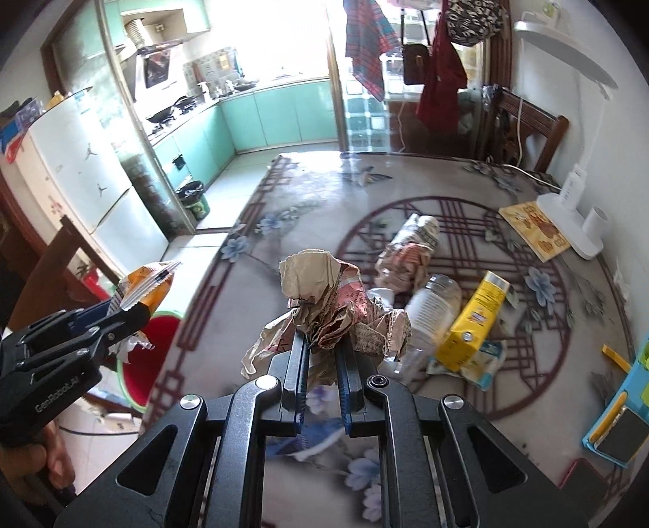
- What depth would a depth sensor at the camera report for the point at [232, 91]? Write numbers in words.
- Two hundred twenty centimetres.
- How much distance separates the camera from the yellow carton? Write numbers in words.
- Twenty-two centimetres.
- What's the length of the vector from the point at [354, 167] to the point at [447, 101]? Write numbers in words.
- Sixty-three centimetres.
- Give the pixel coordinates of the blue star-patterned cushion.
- Blue star-patterned cushion not found.
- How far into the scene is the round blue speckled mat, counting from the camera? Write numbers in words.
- Not visible.
